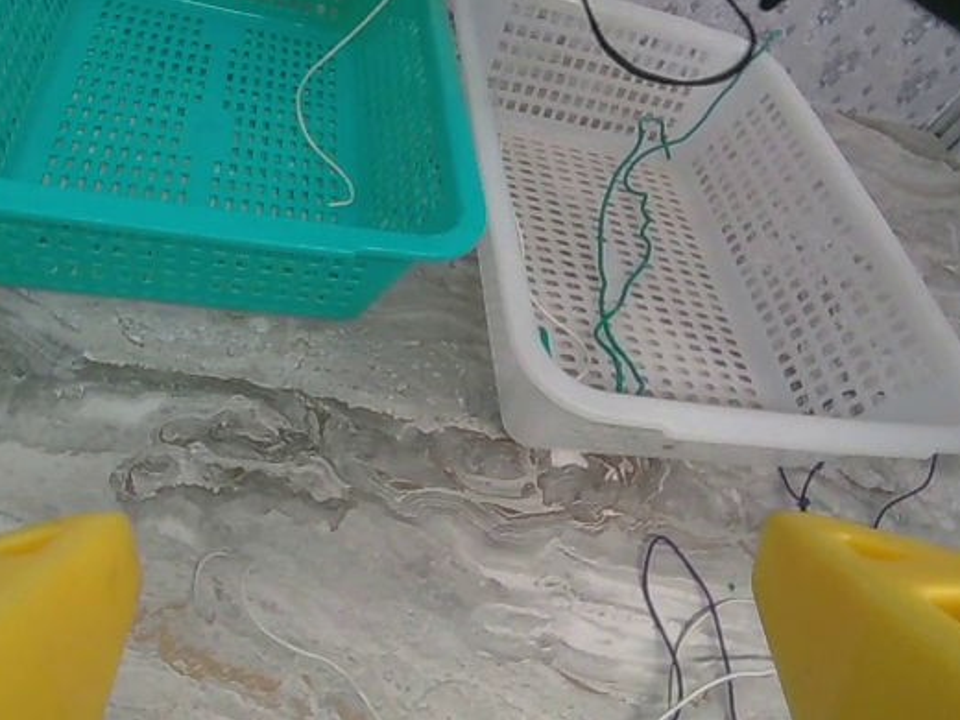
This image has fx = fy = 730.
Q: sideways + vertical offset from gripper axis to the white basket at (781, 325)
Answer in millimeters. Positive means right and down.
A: [220, 157]
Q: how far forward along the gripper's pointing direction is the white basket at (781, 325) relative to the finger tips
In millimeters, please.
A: 345
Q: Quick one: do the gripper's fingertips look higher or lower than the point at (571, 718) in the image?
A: higher
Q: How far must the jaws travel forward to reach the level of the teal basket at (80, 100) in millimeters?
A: 377
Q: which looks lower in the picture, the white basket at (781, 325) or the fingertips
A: the fingertips
